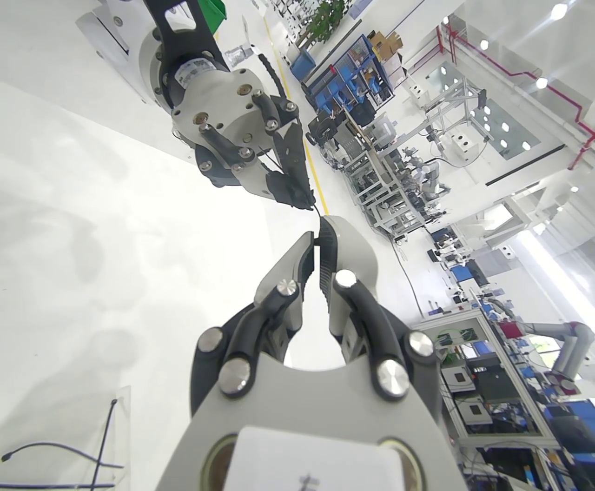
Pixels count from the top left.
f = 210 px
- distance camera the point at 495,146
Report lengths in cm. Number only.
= 601.7
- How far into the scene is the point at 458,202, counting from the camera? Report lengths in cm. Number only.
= 650.1
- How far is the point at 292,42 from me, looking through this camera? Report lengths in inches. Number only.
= 219.1
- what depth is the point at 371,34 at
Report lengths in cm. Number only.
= 455.4
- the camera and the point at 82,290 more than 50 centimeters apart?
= no
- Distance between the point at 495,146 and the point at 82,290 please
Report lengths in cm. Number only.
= 836.1
